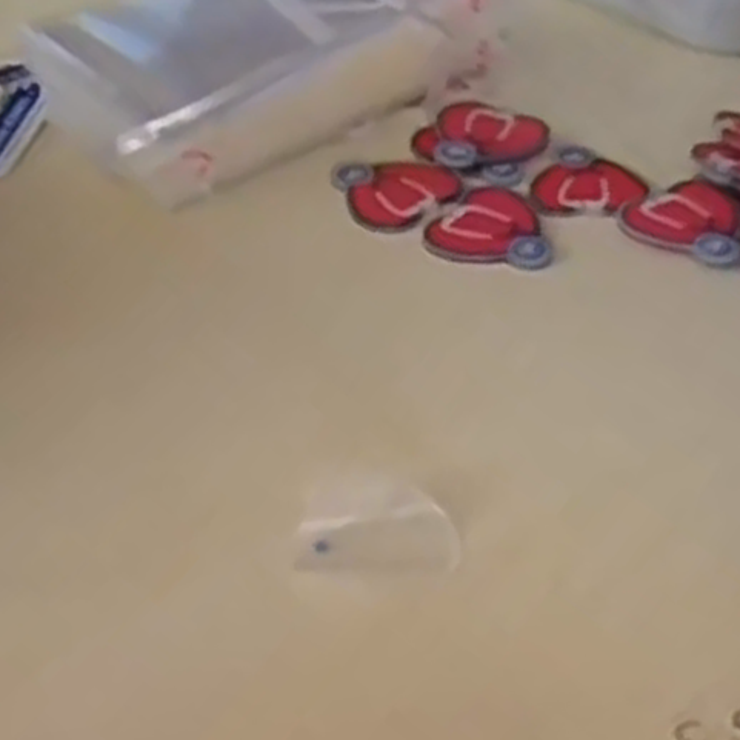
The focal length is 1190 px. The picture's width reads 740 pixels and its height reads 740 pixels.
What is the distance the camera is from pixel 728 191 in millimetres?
489

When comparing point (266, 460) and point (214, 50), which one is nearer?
point (266, 460)

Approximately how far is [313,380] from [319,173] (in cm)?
13.1

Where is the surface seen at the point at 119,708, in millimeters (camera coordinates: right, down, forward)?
(-67, 91, 326)

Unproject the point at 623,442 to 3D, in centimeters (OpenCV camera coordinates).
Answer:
(8.7, 2.5, 39.9)

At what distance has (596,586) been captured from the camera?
1.159 ft

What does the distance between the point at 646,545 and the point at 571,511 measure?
27 mm

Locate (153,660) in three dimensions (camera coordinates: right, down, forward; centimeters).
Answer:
(-6.0, 8.1, 33.7)

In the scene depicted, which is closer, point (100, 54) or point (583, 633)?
point (583, 633)

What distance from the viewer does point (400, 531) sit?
366mm

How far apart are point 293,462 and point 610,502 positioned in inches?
4.13

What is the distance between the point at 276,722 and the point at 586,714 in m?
0.085

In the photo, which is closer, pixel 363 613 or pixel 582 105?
pixel 363 613

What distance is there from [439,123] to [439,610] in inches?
10.59

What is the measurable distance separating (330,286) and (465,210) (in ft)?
0.235

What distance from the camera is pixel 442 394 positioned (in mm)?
423

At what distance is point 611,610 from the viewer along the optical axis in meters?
0.346

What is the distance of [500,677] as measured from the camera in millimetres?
330

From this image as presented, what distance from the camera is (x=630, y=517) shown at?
37.4 cm

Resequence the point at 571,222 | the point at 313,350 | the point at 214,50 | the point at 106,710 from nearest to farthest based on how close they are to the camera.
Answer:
the point at 106,710, the point at 313,350, the point at 571,222, the point at 214,50

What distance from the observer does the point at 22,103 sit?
0.561 meters

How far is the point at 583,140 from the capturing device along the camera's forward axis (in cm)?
55.3

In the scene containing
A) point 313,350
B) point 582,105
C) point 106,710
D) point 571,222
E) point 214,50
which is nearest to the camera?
point 106,710
